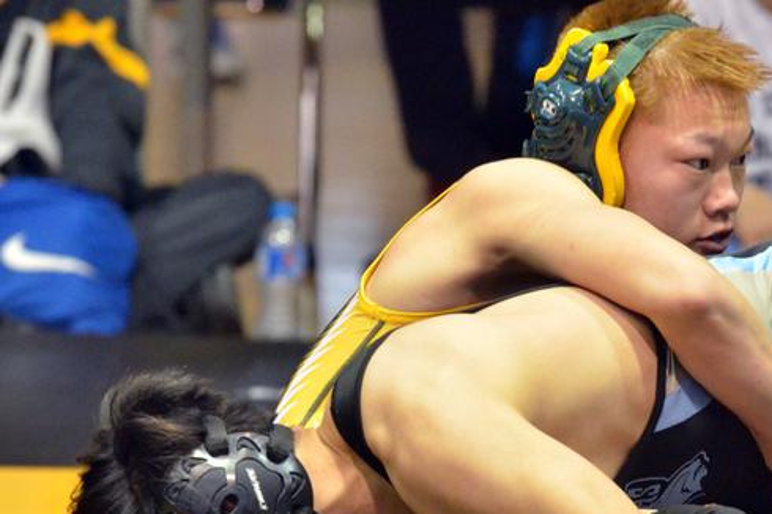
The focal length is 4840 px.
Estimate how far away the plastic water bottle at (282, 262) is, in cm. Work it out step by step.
Edges: (281, 200), (278, 340)
True size ~ 33.2 cm
Apparent size = sqrt((281 - 278)**2 + (340 - 200)**2) = 140 px
Distance from the camera = focal length * true size / apparent size = 4840 * 33.2 / 140 = 1147.8 cm
